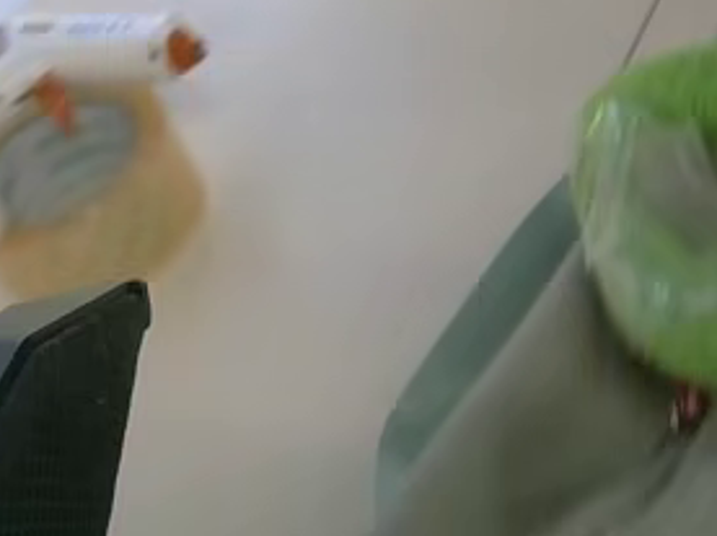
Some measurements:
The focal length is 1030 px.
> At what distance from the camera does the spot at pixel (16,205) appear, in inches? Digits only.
17.7
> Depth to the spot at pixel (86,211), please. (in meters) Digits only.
0.449
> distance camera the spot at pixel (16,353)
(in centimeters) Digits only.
7.7
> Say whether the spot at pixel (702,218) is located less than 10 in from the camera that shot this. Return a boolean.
true
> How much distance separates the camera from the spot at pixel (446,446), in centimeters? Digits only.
20.8
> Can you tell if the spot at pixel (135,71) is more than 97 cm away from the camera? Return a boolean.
false
